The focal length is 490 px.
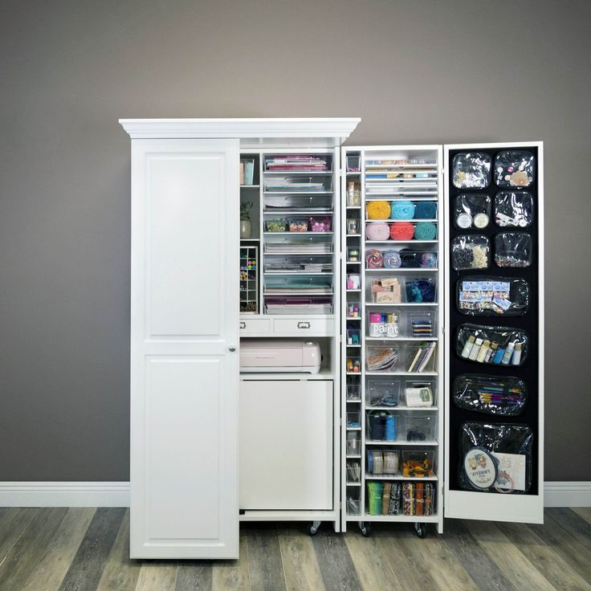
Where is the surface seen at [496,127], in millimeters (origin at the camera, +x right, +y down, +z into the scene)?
(1241, -1038, 3051)

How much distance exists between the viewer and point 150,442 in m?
2.42

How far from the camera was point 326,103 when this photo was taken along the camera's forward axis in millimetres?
3045

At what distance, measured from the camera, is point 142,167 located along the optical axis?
241 cm

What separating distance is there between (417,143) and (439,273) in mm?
888

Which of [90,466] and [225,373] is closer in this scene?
[225,373]

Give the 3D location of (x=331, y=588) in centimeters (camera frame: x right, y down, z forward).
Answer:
(16, 132, 223)

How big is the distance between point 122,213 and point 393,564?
2.47 metres

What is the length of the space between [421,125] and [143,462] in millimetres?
2486

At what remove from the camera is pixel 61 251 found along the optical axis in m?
3.04

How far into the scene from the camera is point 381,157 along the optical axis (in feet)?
9.48

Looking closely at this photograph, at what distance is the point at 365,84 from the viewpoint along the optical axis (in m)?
3.04

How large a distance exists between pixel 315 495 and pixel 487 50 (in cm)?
283

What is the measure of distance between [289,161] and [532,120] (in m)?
1.57

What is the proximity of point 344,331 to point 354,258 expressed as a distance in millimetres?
400

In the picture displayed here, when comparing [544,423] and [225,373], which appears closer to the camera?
[225,373]

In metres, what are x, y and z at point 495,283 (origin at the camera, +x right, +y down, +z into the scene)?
(1.07, -0.06, 2.66)

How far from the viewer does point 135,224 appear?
7.90 feet

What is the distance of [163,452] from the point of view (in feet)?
7.93

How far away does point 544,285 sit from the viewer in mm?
3084
